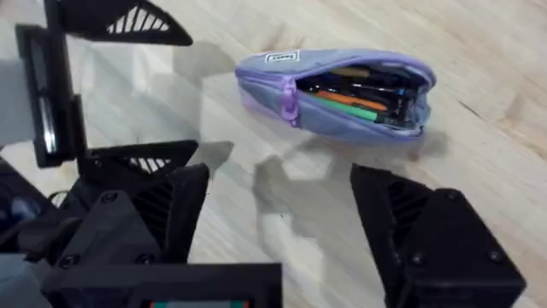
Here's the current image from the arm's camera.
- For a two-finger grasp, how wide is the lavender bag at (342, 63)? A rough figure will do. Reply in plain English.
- I'd estimate 3 inches.
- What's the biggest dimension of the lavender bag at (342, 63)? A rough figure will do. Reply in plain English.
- Estimated 7 inches.
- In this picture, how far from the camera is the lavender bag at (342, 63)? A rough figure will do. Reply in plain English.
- It's roughly 12 inches from the lens.
